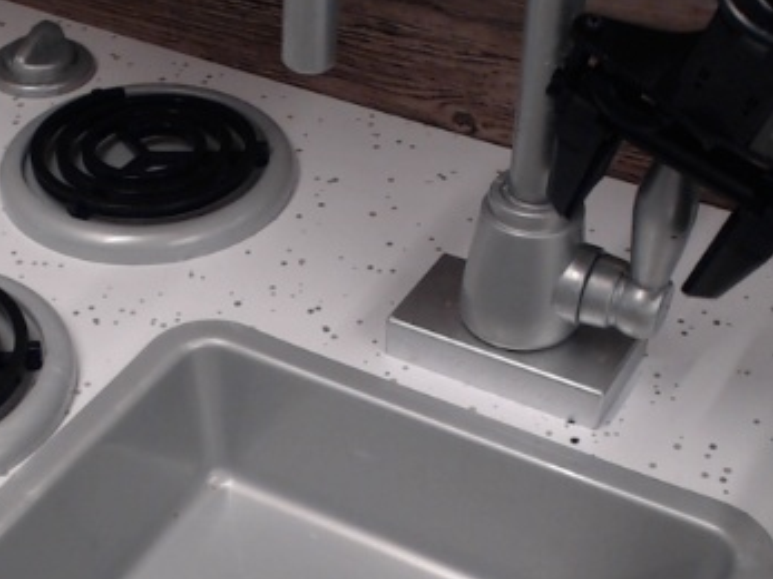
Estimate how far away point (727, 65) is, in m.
0.39
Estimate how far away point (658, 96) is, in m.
0.41
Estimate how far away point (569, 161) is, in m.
0.44
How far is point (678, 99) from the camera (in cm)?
40.4
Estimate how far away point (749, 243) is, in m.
0.43
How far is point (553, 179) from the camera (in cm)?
45.1
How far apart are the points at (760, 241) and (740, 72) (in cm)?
5.9
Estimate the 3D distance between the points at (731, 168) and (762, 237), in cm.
2.4
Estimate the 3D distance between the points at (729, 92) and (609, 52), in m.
0.04
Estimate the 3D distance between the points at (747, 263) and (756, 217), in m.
0.02
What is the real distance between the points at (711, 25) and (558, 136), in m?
0.07
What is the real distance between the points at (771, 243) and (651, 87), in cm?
6.2
